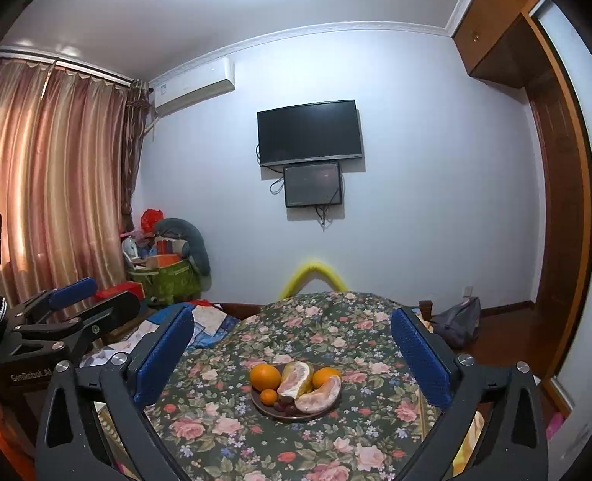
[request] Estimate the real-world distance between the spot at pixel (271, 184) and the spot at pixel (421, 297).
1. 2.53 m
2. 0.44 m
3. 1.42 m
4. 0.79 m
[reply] 3
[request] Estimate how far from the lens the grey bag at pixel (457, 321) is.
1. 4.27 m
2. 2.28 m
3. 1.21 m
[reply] 3
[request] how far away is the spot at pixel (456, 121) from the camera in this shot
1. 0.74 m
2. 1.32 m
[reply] 2
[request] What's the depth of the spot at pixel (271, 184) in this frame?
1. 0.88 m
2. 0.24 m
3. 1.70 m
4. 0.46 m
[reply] 3
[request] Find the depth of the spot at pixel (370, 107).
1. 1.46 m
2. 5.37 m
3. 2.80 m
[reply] 1
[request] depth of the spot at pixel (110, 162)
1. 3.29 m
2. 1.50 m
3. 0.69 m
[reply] 2
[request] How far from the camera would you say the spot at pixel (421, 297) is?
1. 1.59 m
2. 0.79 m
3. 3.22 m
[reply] 1
